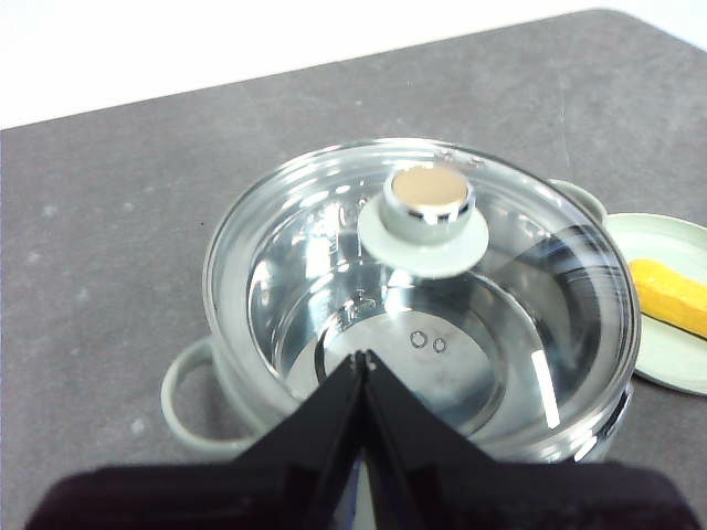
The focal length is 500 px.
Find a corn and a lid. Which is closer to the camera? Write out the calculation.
Corn: at (674, 298), depth ≈ 41.7 cm
Lid: at (423, 253), depth ≈ 25.2 cm
Comparison: 25.2 < 41.7
Answer: lid
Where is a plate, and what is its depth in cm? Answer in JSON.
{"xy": [671, 353], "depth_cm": 41.5}
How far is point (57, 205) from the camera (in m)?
0.551
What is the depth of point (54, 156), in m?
0.615
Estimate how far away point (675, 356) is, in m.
0.413
